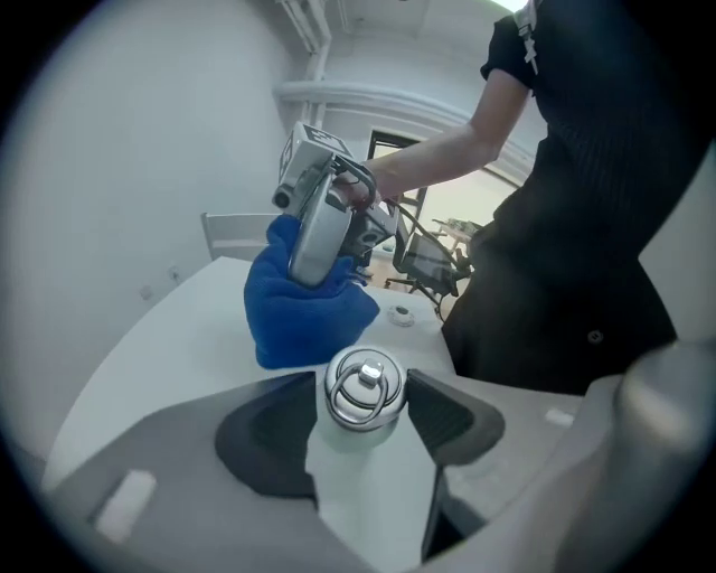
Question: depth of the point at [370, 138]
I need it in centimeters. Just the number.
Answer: 186.6

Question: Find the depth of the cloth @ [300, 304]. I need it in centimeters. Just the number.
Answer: 9.0

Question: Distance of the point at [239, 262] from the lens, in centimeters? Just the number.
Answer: 41.3

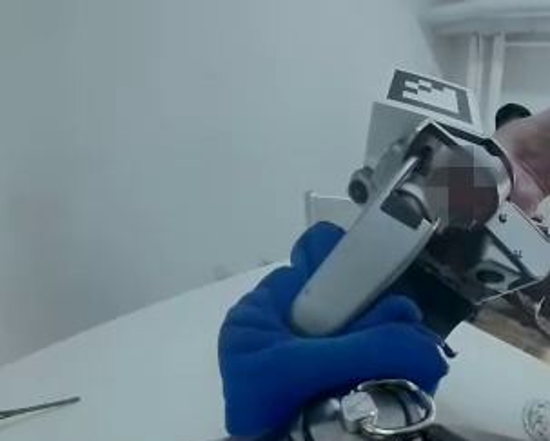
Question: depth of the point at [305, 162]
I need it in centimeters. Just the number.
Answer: 159.1

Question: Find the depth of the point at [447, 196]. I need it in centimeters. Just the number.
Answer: 12.2

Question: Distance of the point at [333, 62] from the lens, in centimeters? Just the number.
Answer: 151.2

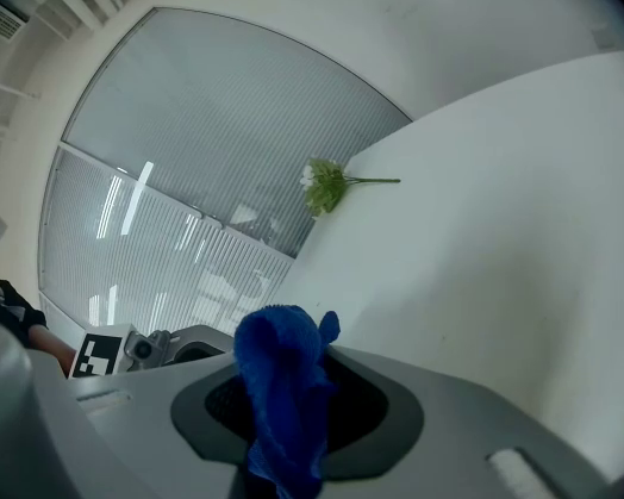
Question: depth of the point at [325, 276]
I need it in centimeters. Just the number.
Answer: 34.5

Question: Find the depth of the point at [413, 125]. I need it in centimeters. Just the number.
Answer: 28.7

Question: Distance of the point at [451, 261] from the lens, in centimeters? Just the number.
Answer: 13.8

